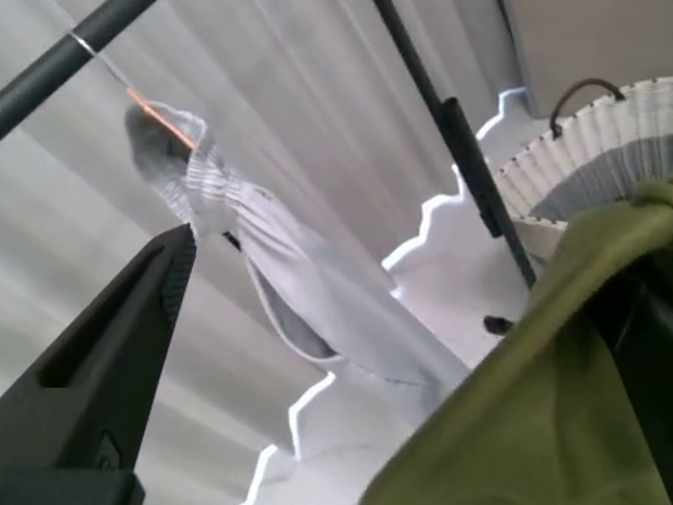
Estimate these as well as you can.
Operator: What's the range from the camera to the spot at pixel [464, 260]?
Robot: 150.1 cm
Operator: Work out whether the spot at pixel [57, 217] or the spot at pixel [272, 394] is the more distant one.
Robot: The spot at pixel [272, 394]
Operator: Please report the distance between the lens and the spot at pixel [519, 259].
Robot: 95.6 cm
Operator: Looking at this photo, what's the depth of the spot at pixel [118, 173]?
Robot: 102.4 cm
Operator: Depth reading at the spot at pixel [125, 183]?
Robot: 103.5 cm
